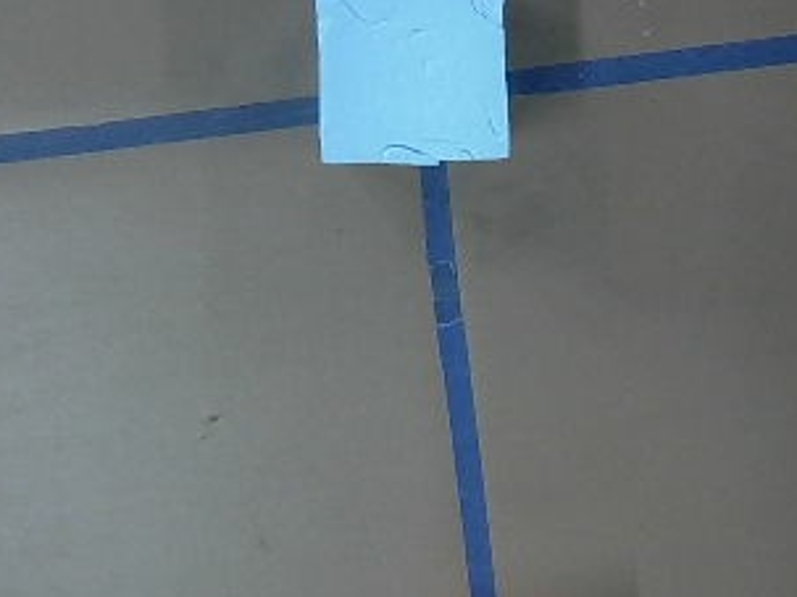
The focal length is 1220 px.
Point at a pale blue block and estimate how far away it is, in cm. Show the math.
Location: (411, 35)
Edge pixels: (322, 67), (504, 61)
Span in pixels = √((504 − 322)² + (67 − 61)²) = 182 px
Real span ≈ 5.6 cm
Distance from the camera = focal length × real span / span in pixels = 1220 × 5.6 / 182 = 37.5 cm
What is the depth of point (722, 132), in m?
0.445
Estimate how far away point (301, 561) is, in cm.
47.1
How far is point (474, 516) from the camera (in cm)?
47.0
